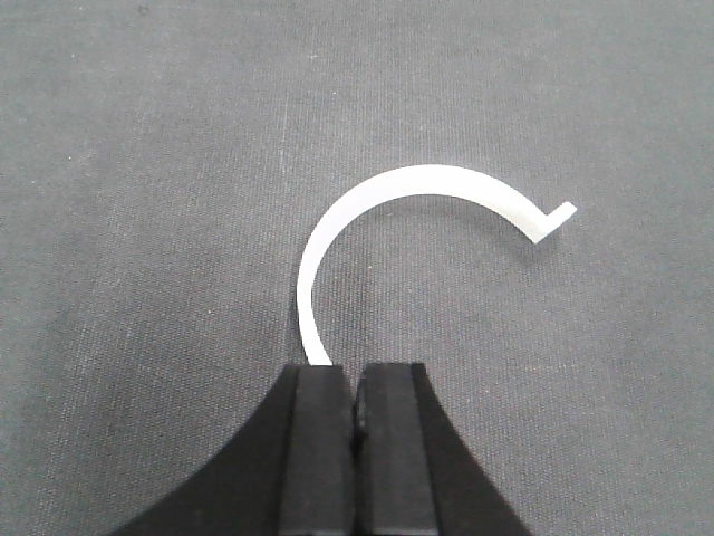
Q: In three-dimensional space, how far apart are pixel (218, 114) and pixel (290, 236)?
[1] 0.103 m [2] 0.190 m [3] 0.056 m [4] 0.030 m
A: [1] 0.103 m
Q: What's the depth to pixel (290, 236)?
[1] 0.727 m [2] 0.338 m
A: [2] 0.338 m
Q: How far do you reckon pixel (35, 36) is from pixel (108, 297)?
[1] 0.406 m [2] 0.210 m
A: [2] 0.210 m
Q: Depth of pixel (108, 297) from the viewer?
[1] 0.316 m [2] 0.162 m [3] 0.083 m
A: [1] 0.316 m
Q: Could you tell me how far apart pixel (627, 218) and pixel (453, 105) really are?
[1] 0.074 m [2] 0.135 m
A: [2] 0.135 m
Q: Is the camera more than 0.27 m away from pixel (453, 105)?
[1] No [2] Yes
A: [2] Yes
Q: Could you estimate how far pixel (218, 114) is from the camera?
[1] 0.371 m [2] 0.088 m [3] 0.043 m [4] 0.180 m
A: [1] 0.371 m
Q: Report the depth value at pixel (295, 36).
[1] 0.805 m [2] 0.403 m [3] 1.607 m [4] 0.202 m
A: [2] 0.403 m
